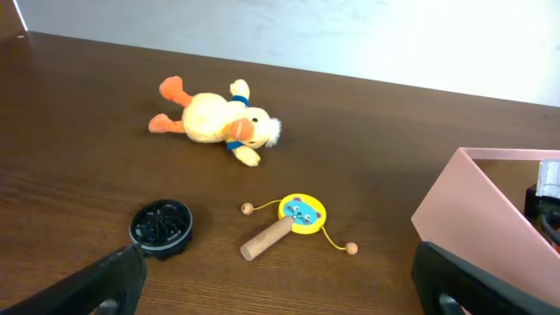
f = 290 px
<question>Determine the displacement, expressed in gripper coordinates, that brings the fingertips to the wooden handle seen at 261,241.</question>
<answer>Left: 0.7 in, down: 4.1 in, forward: 4.8 in</answer>
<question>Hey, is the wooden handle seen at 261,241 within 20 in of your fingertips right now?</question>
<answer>Yes</answer>
